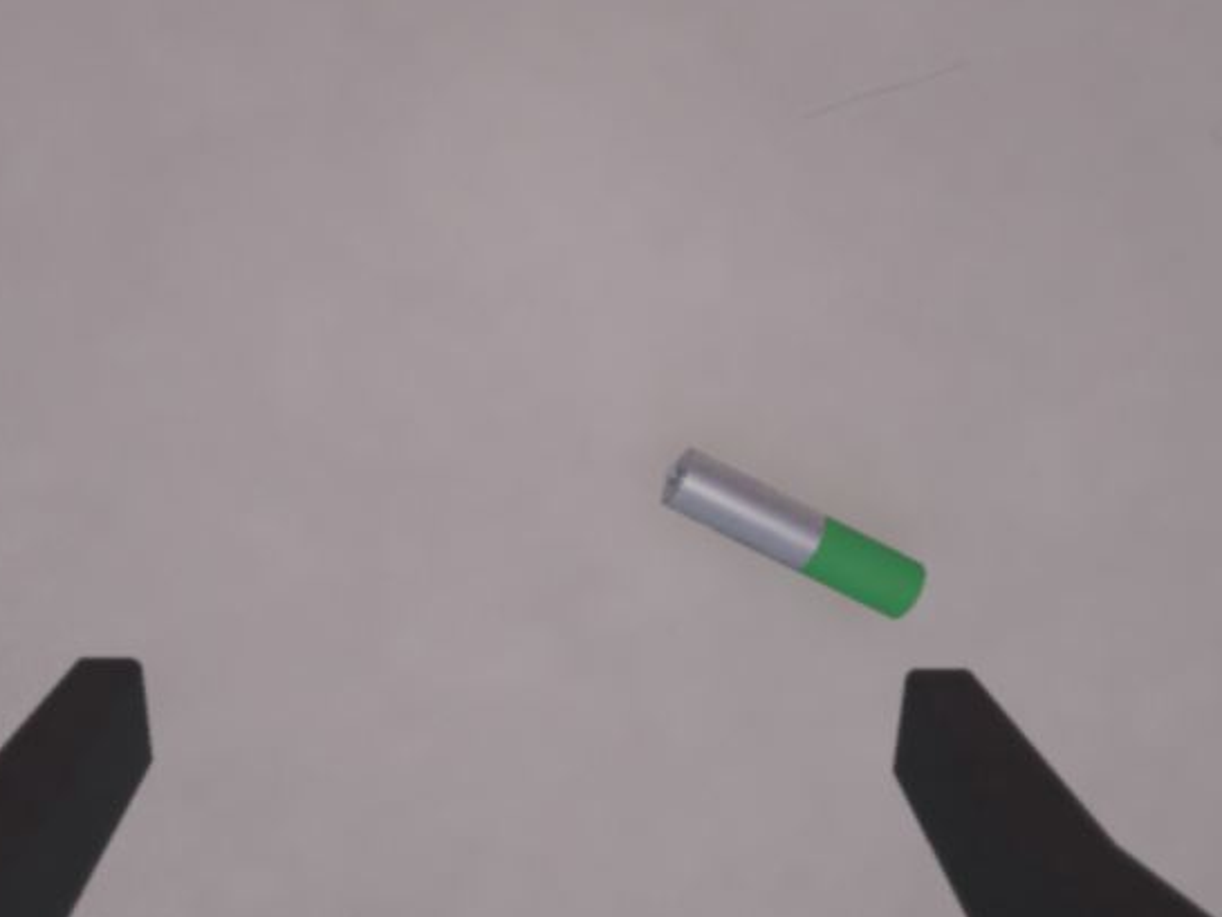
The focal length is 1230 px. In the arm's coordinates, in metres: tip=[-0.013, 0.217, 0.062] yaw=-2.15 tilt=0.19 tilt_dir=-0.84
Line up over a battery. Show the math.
Battery: at (792, 534)
Where the gripper would land: (498, 541)
Error right in the image: about 0.046 m
Error up in the image: about 0.004 m
Image right, in the arm's axes = (cos(yaw), sin(yaw)) = (cos(-2.15), sin(-2.15)) = (-0.547, -0.837)
Image up, in the arm's axes = (-sin(yaw), cos(yaw)) = (0.837, -0.547)
Move = error right * image right + error up * image up = 0.046 * (-0.547, -0.837) + 0.004 * (0.837, -0.547) = (-0.022, -0.041) m
New position = tip + move = (-0.013, 0.217) + (-0.022, -0.041) = (-0.035, 0.176) m
Length of the move = sqrt((-0.022)^2 + (-0.041)^2) = 0.047 m
Lined up before the move (within 0.02 m)? 0.047 >= 0.02, so no
